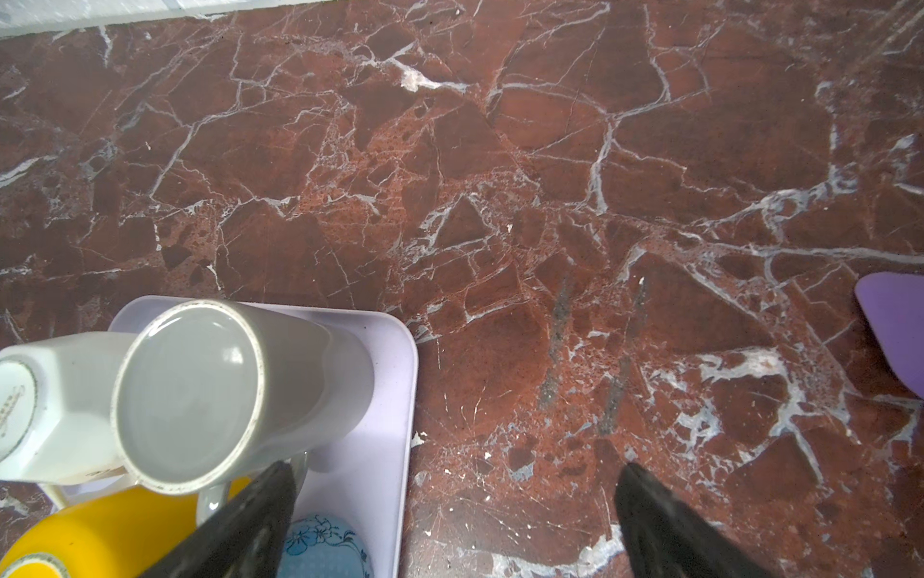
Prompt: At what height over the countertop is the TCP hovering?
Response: The drop is 14.2 cm.

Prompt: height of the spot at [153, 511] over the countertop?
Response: Its height is 7.2 cm.

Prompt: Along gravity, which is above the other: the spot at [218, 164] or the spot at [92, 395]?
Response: The spot at [92, 395] is higher.

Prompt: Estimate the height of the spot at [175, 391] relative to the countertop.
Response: It's 11.4 cm up.

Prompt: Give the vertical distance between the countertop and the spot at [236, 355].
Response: It's 11.6 cm up.

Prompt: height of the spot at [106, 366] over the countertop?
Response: It's 9.4 cm up.

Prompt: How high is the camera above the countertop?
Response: It's 24.4 cm up.

